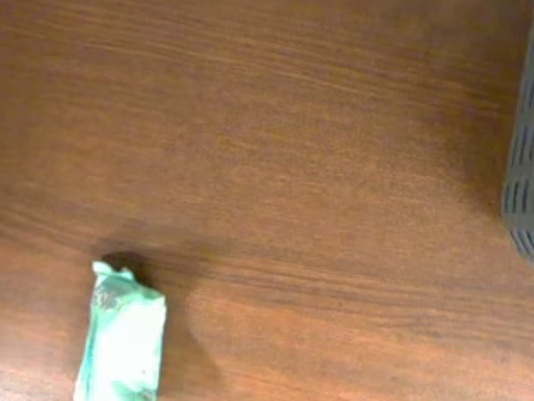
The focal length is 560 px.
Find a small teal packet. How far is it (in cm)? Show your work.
Location: (121, 360)
Edge pixels: (86, 347), (161, 354)
Apparent span = sqrt((161 - 86)**2 + (354 - 347)**2) = 75 px
Actual span ~ 5.5 cm
Depth = focal length * actual span / apparent span = 560 * 5.5 / 75 = 41.1 cm
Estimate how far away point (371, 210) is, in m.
0.425
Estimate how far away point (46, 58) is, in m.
0.450
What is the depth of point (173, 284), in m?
0.437
